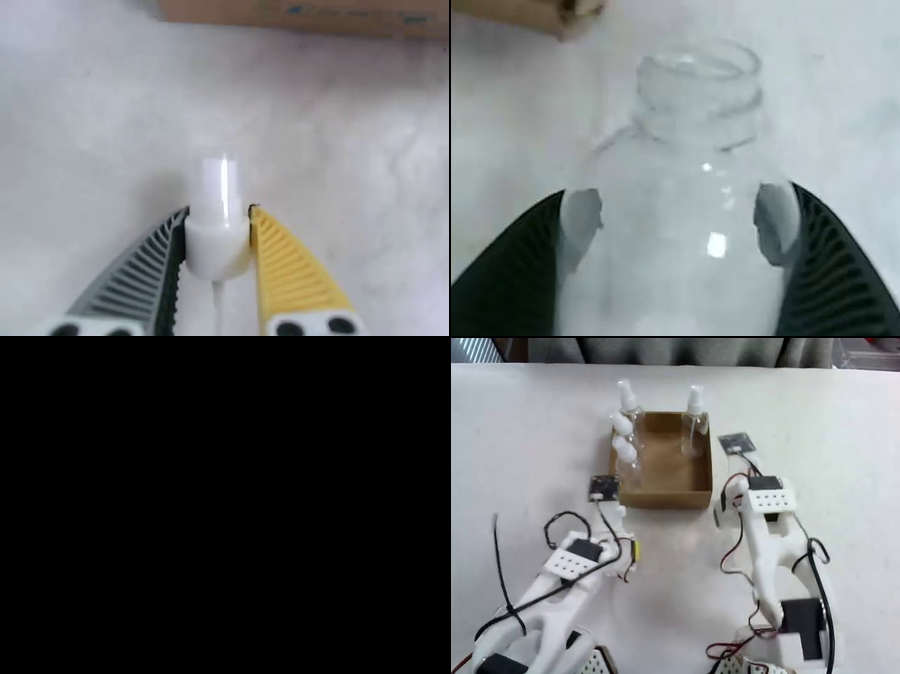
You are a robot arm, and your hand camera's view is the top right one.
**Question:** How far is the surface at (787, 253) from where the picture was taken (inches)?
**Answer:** 4.4

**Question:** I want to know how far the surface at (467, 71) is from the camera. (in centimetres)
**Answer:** 15.8

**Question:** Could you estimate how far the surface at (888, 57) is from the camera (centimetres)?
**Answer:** 15.1

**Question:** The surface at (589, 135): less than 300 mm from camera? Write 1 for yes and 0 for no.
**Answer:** 1

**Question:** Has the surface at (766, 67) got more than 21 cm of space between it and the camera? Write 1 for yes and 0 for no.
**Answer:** 0

